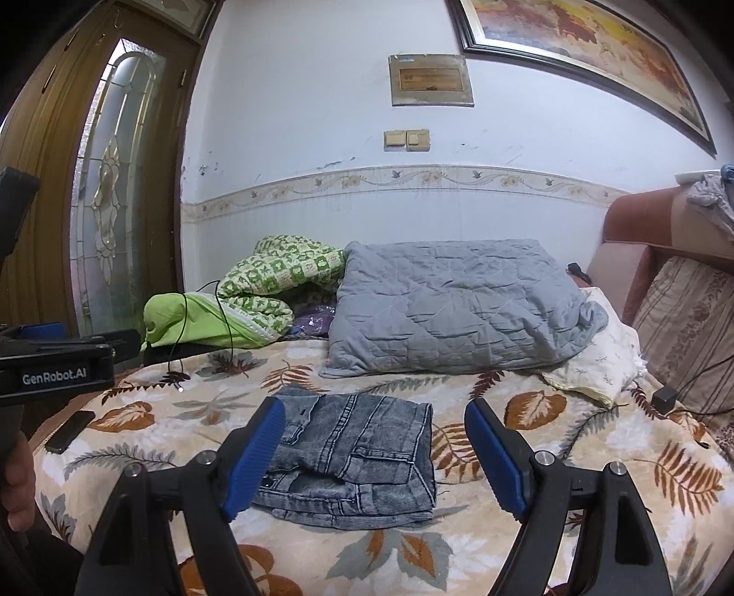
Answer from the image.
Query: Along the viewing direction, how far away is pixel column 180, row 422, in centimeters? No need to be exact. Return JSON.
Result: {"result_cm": 38}
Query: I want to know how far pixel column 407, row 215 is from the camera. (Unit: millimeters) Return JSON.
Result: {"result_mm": 982}
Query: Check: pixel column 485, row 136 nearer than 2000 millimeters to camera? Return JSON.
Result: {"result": true}
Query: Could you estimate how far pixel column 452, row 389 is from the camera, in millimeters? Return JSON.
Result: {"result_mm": 529}
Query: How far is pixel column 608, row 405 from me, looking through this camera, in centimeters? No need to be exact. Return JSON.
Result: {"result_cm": 37}
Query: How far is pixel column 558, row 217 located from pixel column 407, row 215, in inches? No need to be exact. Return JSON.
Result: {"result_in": 24}
